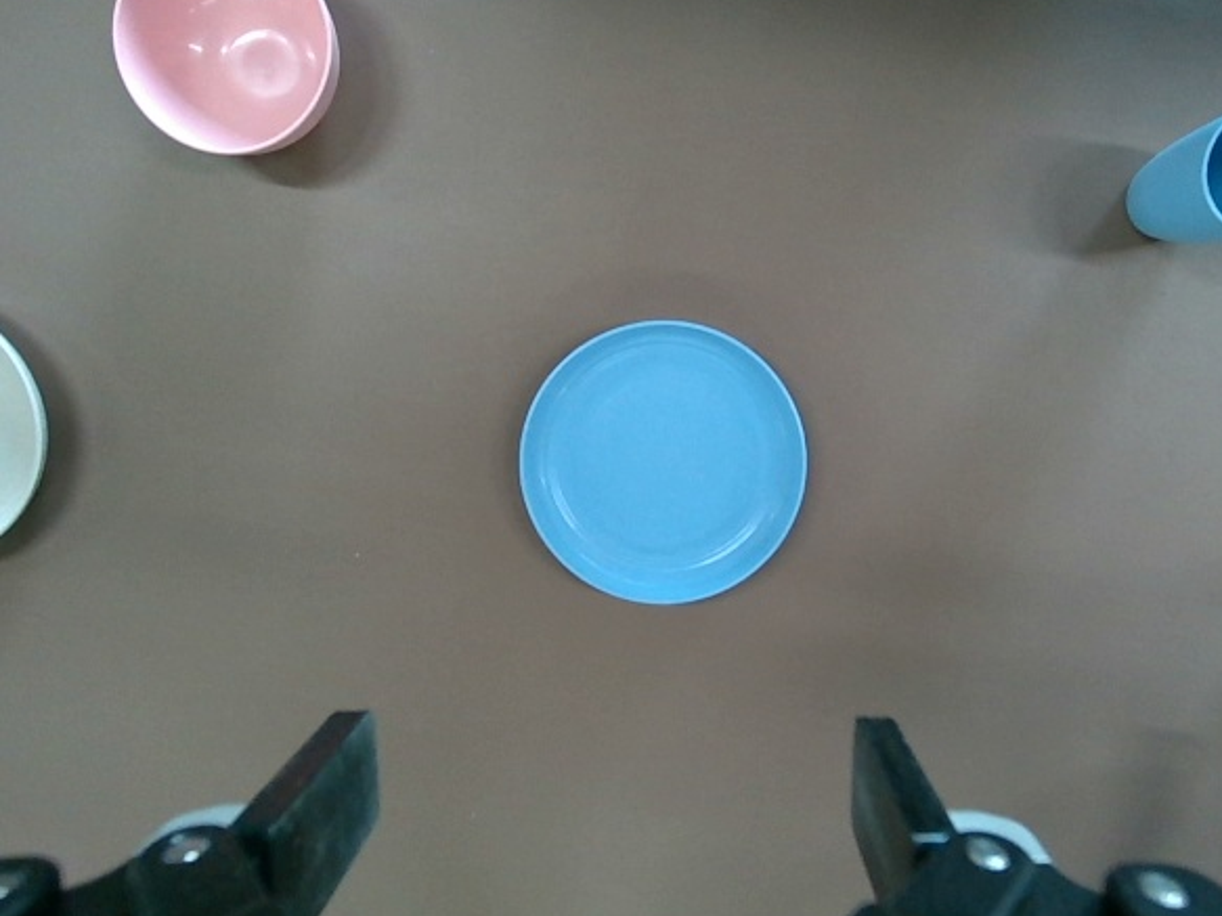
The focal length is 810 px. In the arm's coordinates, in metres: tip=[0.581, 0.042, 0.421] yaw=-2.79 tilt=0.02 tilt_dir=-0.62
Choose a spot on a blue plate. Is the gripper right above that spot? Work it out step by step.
Blue plate: pixel (661, 462)
Where the gripper would land: (662, 467)
Error right in the picture ~ -0.001 m
Error up in the picture ~ 0.004 m
Picture right, in the arm's axes = (cos(yaw), sin(yaw)) = (cos(-2.79), sin(-2.79)) = (-0.939, -0.344)
Picture up, in the arm's axes = (-sin(yaw), cos(yaw)) = (0.344, -0.939)
Move = error right * picture right + error up * picture up = -0.001 * (-0.939, -0.344) + 0.004 * (0.344, -0.939) = (0.002, -0.003) m
New position = tip + move = (0.581, 0.042) + (0.002, -0.003) = (0.583, 0.039) m
Length of the move = sqrt(0.002**2 + (-0.003)**2) = 0.004 m
Lined up (within 0.02 m)? 0.004 < 0.02, so yes
